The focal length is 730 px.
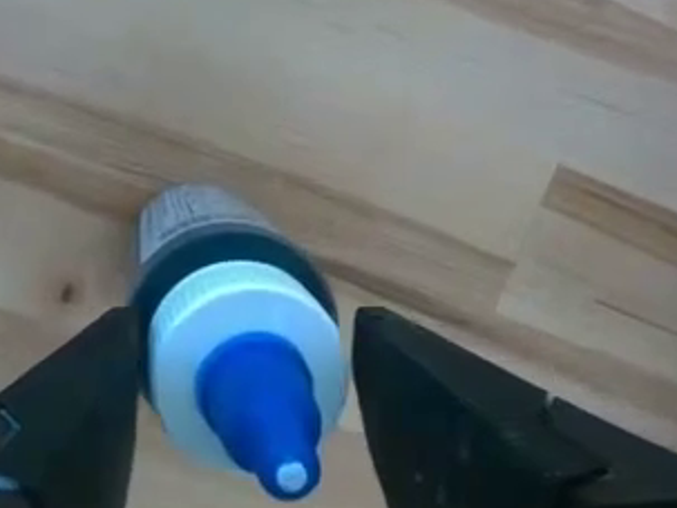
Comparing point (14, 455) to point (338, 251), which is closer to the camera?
point (14, 455)

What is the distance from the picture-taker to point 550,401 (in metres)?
0.083

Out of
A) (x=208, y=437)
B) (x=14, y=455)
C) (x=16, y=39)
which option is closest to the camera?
(x=14, y=455)

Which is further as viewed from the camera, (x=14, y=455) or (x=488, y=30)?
(x=488, y=30)

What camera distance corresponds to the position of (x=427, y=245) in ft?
0.666

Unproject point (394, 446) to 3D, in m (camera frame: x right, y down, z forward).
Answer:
(0.007, 0.025, 0.101)

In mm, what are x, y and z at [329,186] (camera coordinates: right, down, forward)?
(-3, -18, 193)

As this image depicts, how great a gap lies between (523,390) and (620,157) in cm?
14.4

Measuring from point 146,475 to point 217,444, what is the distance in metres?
0.112

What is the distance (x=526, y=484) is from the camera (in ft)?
0.237

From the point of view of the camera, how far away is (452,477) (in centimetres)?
8.6

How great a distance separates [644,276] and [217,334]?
161mm

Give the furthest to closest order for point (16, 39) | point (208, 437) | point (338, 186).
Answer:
1. point (338, 186)
2. point (16, 39)
3. point (208, 437)

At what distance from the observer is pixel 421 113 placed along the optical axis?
195 millimetres

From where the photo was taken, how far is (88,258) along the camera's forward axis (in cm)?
17.9

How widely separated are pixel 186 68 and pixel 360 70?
0.146 feet

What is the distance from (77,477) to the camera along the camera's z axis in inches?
2.53

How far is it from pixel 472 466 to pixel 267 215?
0.117 metres

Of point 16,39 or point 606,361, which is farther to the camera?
point 606,361

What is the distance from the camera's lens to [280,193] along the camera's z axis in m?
0.189

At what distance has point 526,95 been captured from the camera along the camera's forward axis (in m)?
0.202

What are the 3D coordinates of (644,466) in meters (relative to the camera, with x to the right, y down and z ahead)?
(0.026, 0.018, 0.070)

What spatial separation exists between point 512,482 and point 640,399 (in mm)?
170
